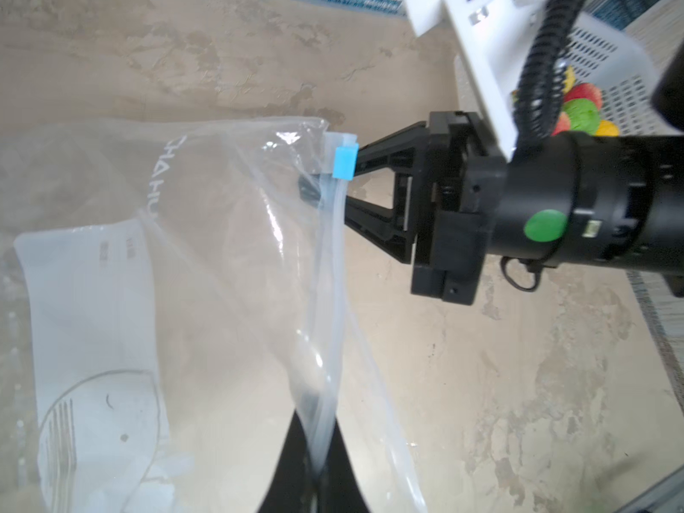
### What distance separates the surface at (x=258, y=459) from the surface at (x=492, y=197) in centimetres? Return JSON.
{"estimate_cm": 21.9}

### For this image, is the camera closer to the surface at (x=584, y=357) or not, when compared with the surface at (x=258, y=459)? Return JSON.
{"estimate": false}

### How much farther from the viewer is the surface at (x=526, y=114) than the surface at (x=352, y=479) in centimetres? Return JSON.
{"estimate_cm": 6.1}

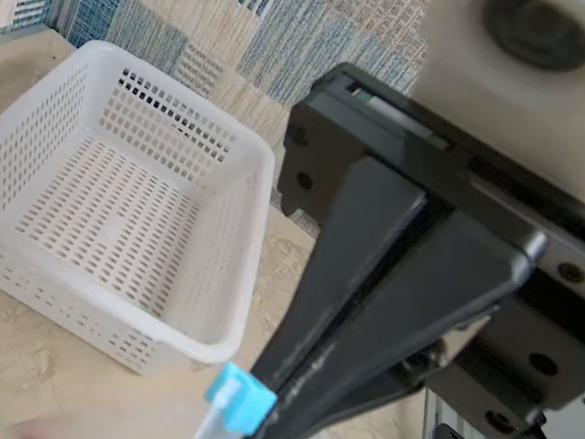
### What distance separates the surface at (x=151, y=266) from the surface at (x=389, y=242) in centimetres? Return JSON.
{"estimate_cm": 46.0}

### For this image, is the camera closer to the surface at (x=193, y=345) or not, when compared with the surface at (x=357, y=351)? Return JSON.
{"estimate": false}

### How much farther from the viewer is the surface at (x=123, y=43) than the surface at (x=66, y=359) in centimetres? Return JSON.
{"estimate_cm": 37.7}

